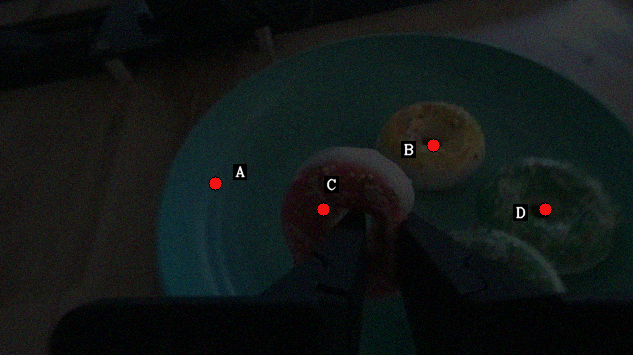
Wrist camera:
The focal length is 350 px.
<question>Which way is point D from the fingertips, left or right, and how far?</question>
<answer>6.4cm right</answer>
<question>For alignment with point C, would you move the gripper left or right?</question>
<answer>left</answer>
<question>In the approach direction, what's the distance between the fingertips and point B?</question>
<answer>5.8cm</answer>
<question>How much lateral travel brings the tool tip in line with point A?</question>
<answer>7.3cm left</answer>
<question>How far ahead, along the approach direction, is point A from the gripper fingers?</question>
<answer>5.2cm</answer>
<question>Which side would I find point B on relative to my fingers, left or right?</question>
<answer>right</answer>
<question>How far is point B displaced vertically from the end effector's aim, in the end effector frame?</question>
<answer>0.7cm up</answer>
